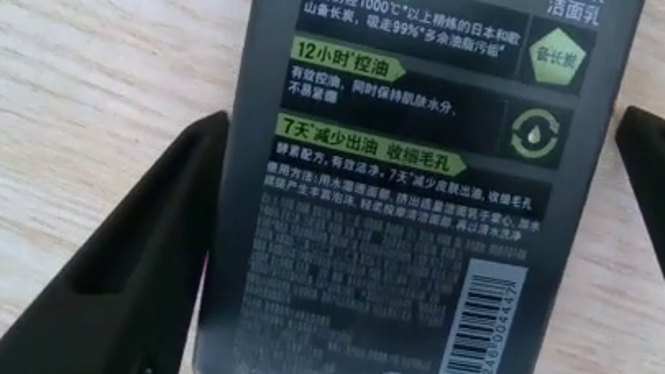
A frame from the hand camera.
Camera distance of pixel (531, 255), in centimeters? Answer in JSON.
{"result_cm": 9.1}

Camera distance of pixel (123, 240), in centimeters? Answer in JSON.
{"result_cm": 9.0}

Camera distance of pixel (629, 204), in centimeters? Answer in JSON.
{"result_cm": 13.0}

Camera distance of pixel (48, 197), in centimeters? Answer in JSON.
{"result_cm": 14.6}

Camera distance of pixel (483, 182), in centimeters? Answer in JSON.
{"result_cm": 8.8}

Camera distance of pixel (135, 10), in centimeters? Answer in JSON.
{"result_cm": 13.3}

